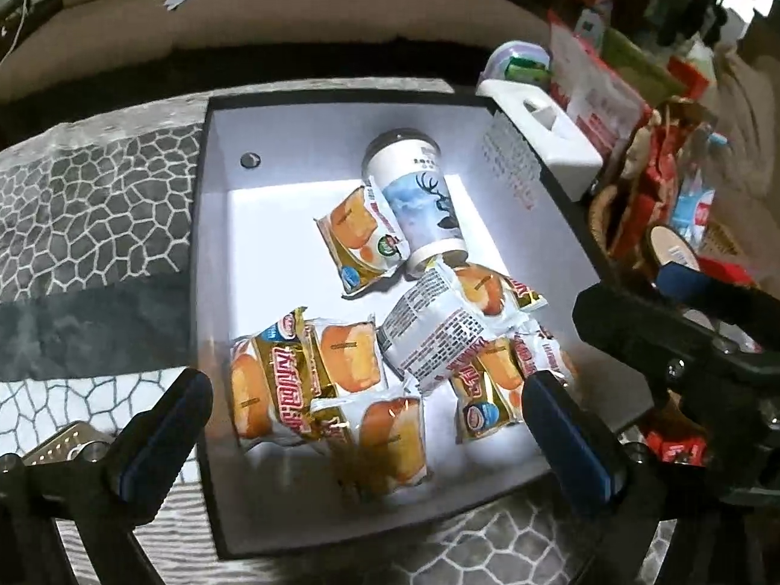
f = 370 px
Operator: If the photo were flipped vertically, which side would the box at (224, 481) be on, left or right?
Robot: left
Operator: The box at (224, 481) would end up on which side, right or left, if the picture were turned through 360°?
Robot: left
